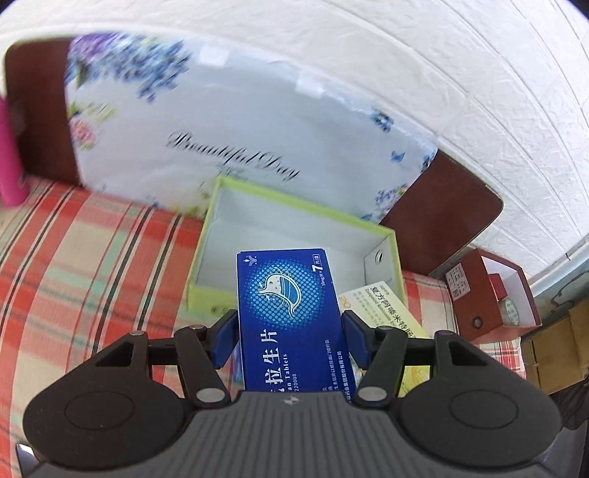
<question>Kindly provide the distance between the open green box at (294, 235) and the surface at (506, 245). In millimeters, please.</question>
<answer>504 millimeters</answer>
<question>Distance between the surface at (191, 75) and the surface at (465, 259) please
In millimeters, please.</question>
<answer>585 millimeters</answer>
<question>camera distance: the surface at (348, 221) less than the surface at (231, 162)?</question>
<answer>no</answer>
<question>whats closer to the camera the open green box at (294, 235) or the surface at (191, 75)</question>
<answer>the surface at (191, 75)</answer>
